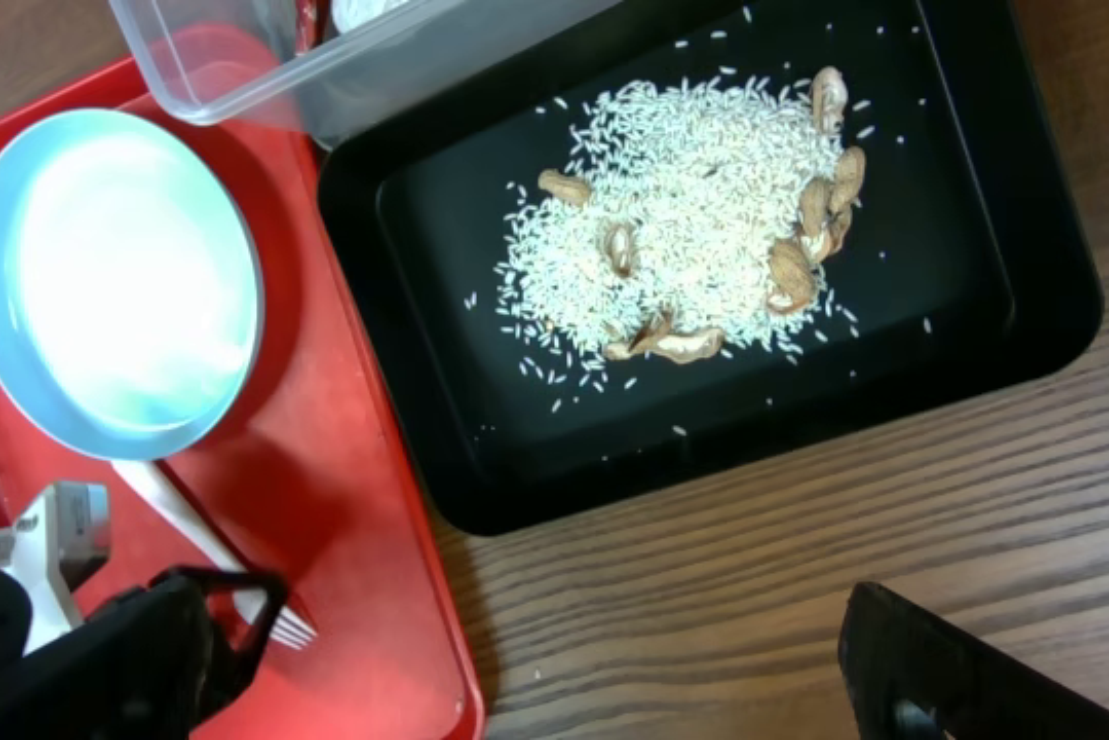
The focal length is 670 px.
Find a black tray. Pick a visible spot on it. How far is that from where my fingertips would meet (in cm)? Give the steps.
Where the fingertips would meet: pixel (522, 613), depth ≈ 9.5 cm
Black tray: pixel (984, 270), depth ≈ 27.0 cm
Ahead = object depth - fingertip depth = 27.0 - 9.5 = 17.5 cm
Right of the fingertips ≈ 18.8 cm
Down from the fingertips ≈ -7.5 cm
Distance = √(ahead² + right² + down²) = √(17.5² + 18.8² + (-7.5)²) = 26.8 cm
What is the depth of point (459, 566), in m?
0.35
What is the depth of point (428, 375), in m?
0.33
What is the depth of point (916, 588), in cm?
29.8
